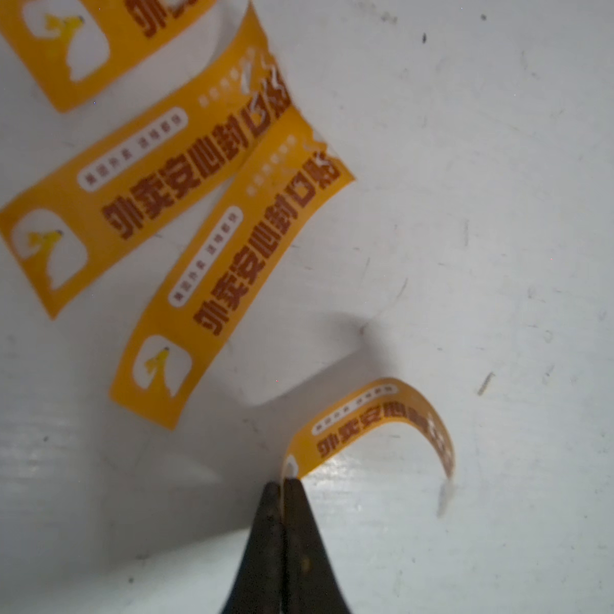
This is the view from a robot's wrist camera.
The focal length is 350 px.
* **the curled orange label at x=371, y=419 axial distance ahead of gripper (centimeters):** 1.4
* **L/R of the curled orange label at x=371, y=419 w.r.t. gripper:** right
